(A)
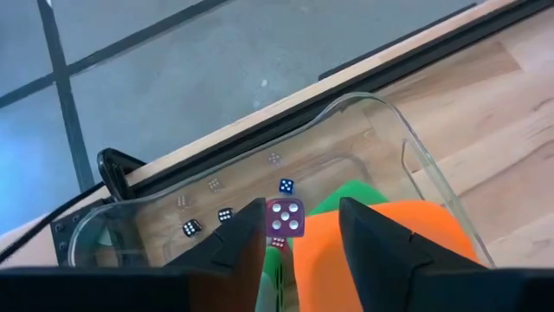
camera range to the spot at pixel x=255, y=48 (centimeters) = 133
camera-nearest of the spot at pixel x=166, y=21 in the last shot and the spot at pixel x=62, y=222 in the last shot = spot at pixel x=62, y=222 in the last shot
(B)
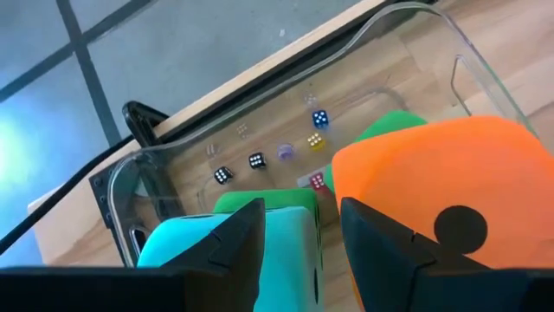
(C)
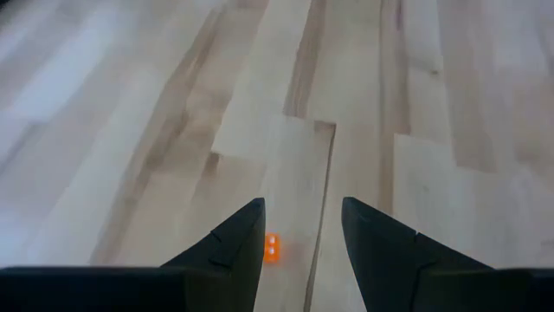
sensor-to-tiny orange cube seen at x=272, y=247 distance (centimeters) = 17
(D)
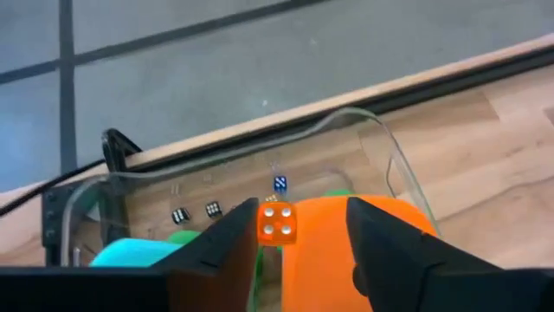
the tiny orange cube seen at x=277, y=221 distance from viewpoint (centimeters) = 10
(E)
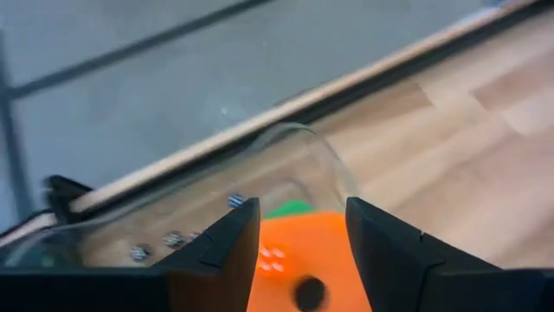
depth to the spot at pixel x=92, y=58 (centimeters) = 142
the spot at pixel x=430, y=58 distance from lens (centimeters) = 37
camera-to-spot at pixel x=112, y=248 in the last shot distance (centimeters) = 30
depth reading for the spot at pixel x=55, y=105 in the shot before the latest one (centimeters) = 136
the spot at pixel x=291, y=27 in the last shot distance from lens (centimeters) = 148
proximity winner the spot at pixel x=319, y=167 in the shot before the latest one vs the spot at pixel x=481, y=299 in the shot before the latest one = spot at pixel x=481, y=299 in the shot before the latest one
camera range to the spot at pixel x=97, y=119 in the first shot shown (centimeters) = 133
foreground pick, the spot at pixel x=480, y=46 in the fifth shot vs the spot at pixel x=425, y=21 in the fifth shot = spot at pixel x=480, y=46 in the fifth shot
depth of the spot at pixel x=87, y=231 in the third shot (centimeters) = 18
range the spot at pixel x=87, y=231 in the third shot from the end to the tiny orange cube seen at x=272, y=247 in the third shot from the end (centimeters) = 12
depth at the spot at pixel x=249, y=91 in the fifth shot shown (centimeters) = 135
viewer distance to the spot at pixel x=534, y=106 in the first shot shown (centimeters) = 29
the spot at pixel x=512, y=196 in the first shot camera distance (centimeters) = 27
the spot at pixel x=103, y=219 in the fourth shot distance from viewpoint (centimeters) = 29
